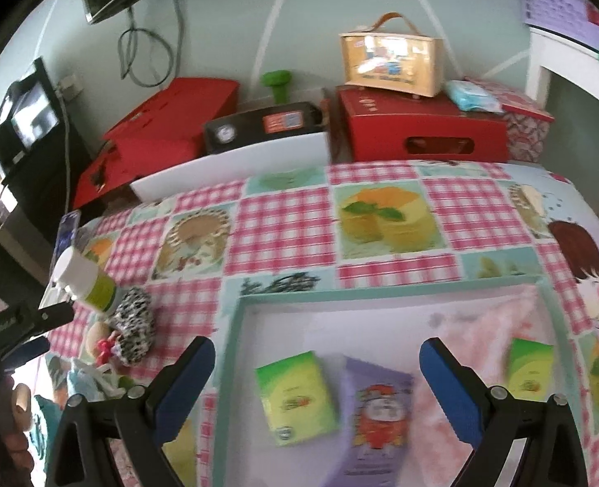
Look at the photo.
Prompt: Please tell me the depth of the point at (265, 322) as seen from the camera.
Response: The range from the camera to the point at (265, 322) is 21.1 cm.

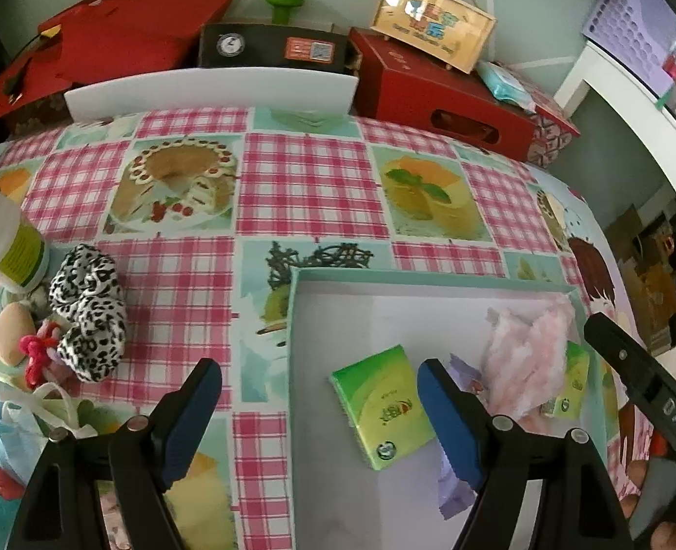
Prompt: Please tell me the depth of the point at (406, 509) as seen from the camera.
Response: The range from the camera to the point at (406, 509) is 14.3 cm.

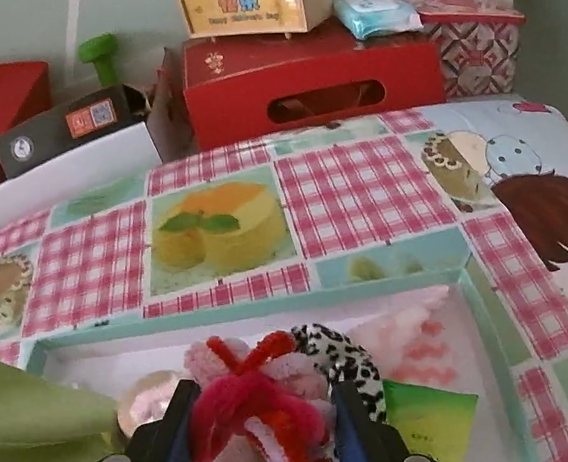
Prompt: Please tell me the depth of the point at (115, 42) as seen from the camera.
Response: The range from the camera to the point at (115, 42) is 56.1 cm.

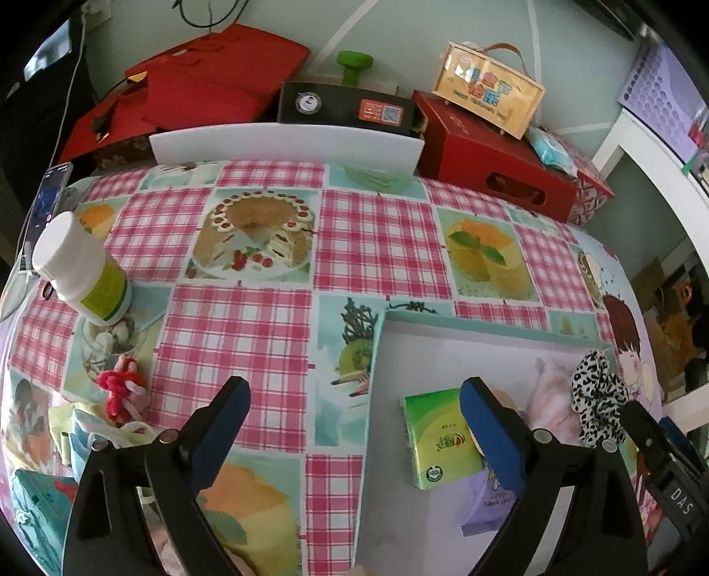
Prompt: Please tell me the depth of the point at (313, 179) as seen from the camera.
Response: The range from the camera to the point at (313, 179) is 27.2 cm.

